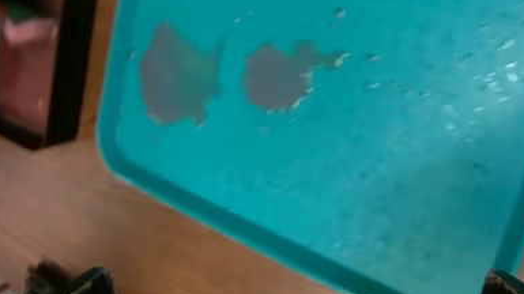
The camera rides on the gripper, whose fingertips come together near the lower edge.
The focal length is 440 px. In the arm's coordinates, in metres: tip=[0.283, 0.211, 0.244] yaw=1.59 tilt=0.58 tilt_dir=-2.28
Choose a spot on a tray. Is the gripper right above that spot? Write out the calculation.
Tray: pixel (418, 2)
Spot straight below the gripper: (449, 164)
Error right in the picture ≈ -0.025 m
Error up in the picture ≈ 0.116 m
Picture right, in the arm's axes = (cos(yaw), sin(yaw)) = (cos(1.59), sin(1.59)) = (-0.019, 1.000)
Picture up, in the arm's axes = (-sin(yaw), cos(yaw)) = (-1.000, -0.019)
Move = error right · picture right + error up · picture up = -0.025 · (-0.019, 1.000) + 0.116 · (-1.000, -0.019) = (-0.116, -0.027) m
New position = tip + move = (0.283, 0.211) + (-0.116, -0.027) = (0.167, 0.184) m
Length of the move = √((-0.116)² + (-0.027)²) = 0.119 m
Lined up (within 0.02 m)? 0.119 ≥ 0.02, so no
